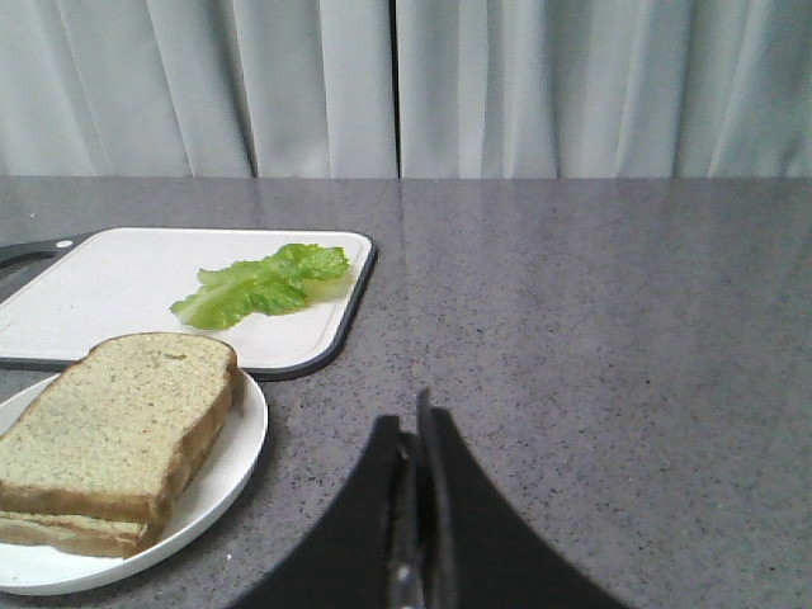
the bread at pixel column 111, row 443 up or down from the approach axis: down
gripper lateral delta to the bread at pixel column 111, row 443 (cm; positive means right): -16.1
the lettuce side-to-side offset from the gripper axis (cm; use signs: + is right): -12.0
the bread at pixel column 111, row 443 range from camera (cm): 33.9
